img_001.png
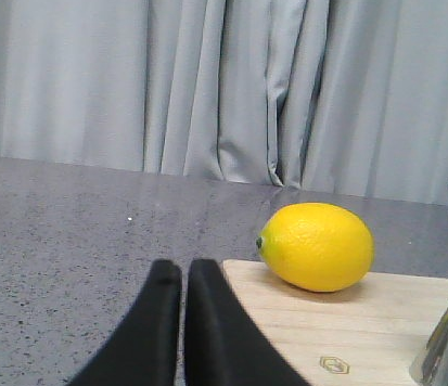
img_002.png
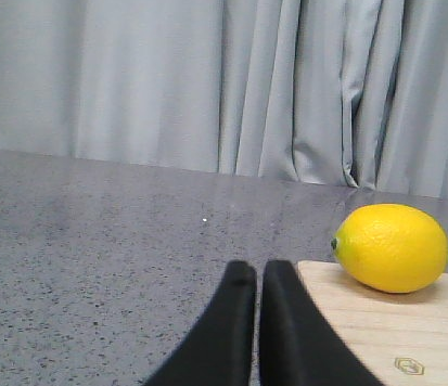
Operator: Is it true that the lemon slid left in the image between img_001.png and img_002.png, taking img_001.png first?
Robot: No
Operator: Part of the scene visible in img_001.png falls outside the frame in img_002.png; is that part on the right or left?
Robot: Right
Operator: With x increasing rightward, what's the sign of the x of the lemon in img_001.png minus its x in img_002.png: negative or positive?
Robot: Negative
